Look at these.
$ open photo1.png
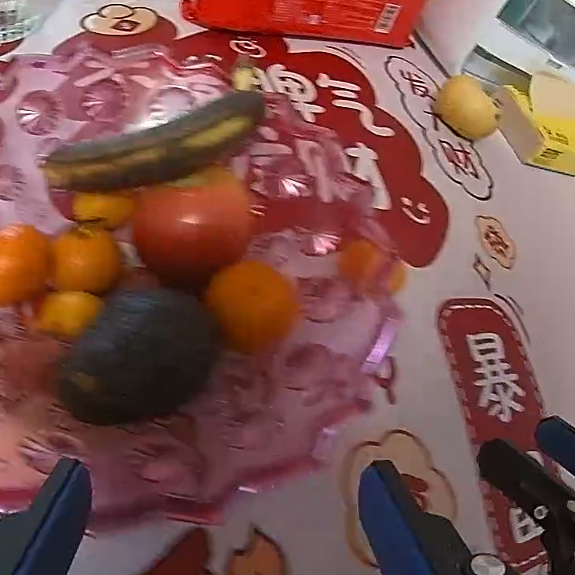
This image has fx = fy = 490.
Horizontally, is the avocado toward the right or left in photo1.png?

left

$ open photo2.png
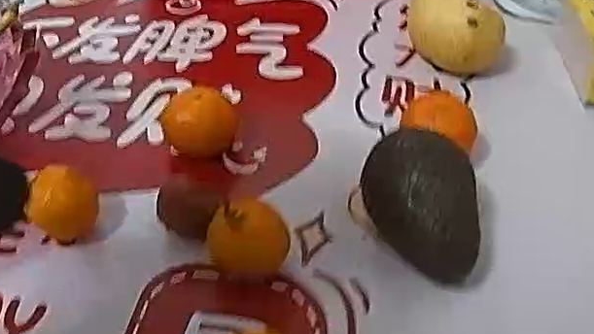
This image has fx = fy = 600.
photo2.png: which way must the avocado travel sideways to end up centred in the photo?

left

